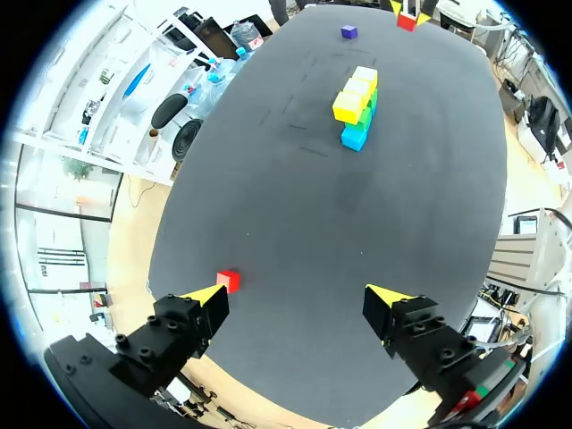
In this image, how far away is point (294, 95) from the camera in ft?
1.05

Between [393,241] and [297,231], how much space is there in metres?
0.15

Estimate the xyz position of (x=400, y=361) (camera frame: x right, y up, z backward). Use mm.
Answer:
(179, -242, -210)

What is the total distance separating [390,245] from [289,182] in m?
0.18

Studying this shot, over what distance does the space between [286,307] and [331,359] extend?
4.89 inches

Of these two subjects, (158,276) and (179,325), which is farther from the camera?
(158,276)

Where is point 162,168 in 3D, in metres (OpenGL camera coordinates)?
(-1.094, 0.415, -1.233)

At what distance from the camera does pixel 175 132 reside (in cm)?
117.7

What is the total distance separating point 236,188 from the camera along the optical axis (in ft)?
1.09

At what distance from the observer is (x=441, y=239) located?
0.22 m

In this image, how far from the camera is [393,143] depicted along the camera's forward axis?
0.26m

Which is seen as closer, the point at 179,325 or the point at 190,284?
the point at 179,325

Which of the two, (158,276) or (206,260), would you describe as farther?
(158,276)

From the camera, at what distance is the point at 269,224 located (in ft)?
1.00

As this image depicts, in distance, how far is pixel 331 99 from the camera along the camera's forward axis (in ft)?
0.97

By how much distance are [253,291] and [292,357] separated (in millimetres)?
143

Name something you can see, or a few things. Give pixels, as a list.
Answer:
- purple cube [348,31]

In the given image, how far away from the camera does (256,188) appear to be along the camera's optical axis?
320 mm
